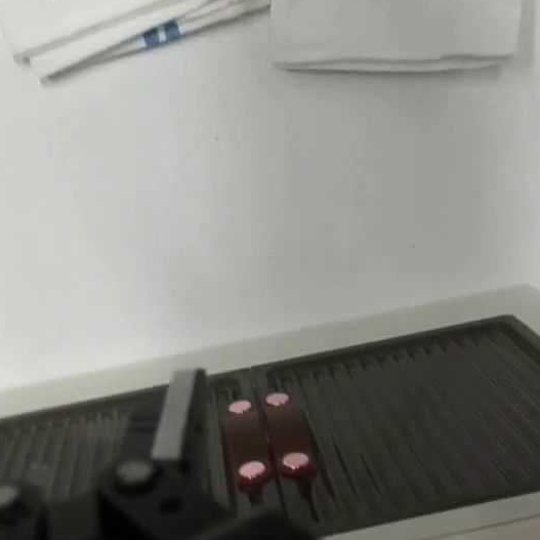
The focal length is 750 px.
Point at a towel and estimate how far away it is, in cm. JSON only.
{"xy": [383, 7], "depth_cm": 48.1}
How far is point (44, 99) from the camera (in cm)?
50.4
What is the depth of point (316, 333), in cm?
56.5
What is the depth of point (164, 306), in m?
0.563
